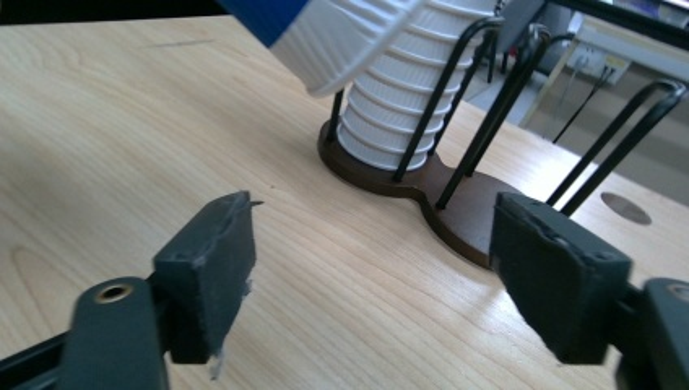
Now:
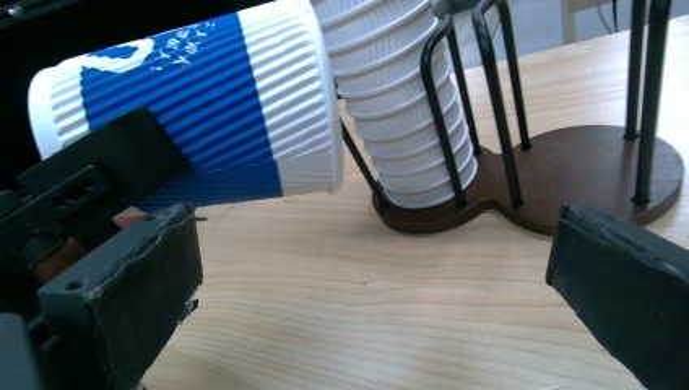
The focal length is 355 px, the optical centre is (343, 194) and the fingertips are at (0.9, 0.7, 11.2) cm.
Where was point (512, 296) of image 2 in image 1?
[395, 268]
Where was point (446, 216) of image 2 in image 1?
[378, 180]
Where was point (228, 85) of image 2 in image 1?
out of view
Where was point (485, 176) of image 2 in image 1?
[425, 172]
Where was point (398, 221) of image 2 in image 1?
[335, 158]
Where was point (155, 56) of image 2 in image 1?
out of view
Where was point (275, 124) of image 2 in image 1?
out of view
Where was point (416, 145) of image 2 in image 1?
[402, 102]
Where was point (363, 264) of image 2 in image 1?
[280, 171]
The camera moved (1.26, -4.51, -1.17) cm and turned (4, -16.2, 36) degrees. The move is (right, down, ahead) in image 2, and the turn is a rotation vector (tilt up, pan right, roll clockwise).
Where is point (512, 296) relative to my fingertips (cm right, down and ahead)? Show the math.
Match in image 1: (395, 268)
Lens distortion: small
Without the rotation = (395, 268) rotated by (-4, 16.2, -36) degrees = (547, 218)
Shift in y = 218 - 296 = -78 px
Pixels from centre = 218 - 194 = 24 px
Depth = (focal length × move down - pixels from centre × move ahead) / shift = (355 × (-4.51) - 24 × (-1.17)) / (-78) = (-1601.05 - (-28.08)) / (-78) = -1572.97 / (-78) = 20.2 cm
Right of the camera = (x - centre x) × depth / focal length = (512 - 343) × 20.2 / 355 = 9.6 cm
Down from the camera = (y - centre y) × depth / focal length = (296 - 194) × 20.2 / 355 = 5.8 cm
From the fingertips = (right, down, depth) - fingertips = (9.6, 5.8, 20.2) - (0.9, 0.7, 11.2) = (8.7, 5.1, 9.0) cm
Between the fingers? no
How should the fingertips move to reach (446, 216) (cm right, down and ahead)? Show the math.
Match in image 1: (378, 180)
Lens distortion: small
Without the rotation = (378, 180) rotated by (-4, 16.2, -36) degrees = (469, 152)
Shift in y = 152 - 216 = -64 px
Pixels from centre = 152 - 194 = -42 px
Depth = (focal length × move down - pixels from centre × move ahead) / shift = (355 × (-4.51) - (-42) × (-1.17)) / (-64) = (-1601.05 - 49.14) / (-64) = -1650.19 / (-64) = 25.8 cm
Right of the camera = (x - centre x) × depth / focal length = (446 - 343) × 25.8 / 355 = 7.5 cm
Down from the camera = (y - centre y) × depth / focal length = (216 - 194) × 25.8 / 355 = 1.6 cm
From the fingertips = (right, down, depth) - fingertips = (7.5, 1.6, 25.8) - (0.9, 0.7, 11.2) = (6.6, 0.9, 14.6) cm
Between the fingers? no
